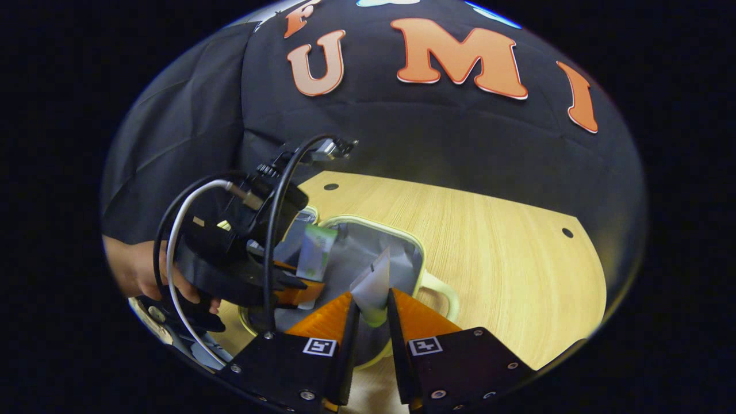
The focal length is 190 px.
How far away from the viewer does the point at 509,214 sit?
460 mm

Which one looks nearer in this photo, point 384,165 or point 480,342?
point 480,342

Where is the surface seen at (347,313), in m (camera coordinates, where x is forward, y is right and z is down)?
(0.110, -0.012, 0.065)

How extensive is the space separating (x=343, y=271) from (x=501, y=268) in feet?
1.045

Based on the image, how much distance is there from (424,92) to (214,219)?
38.14 inches

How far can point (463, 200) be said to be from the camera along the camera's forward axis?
535 millimetres

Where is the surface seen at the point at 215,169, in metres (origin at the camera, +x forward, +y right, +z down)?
(0.626, -0.689, -0.287)

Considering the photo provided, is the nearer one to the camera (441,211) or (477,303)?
(477,303)

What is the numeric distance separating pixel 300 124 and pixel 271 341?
2.575 feet

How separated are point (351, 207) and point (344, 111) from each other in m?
0.376

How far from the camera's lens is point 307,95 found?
0.503m

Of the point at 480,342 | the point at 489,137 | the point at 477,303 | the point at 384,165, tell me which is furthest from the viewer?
the point at 384,165

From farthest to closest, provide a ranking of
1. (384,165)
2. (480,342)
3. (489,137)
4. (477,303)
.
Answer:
1. (384,165)
2. (489,137)
3. (477,303)
4. (480,342)

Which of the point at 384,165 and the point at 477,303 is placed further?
the point at 384,165

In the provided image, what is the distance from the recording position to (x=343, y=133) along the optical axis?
1.972ft

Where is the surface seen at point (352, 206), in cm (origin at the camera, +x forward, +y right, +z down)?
(53.8, -4.0, -6.1)

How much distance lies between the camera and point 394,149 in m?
0.580

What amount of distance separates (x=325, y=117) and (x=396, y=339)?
28.44 inches

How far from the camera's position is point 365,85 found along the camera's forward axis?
0.430 metres

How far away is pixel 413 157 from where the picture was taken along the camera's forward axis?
22.70 inches

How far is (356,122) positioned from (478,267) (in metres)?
0.594

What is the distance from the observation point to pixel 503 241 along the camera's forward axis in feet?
1.224

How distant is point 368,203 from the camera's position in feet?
1.787
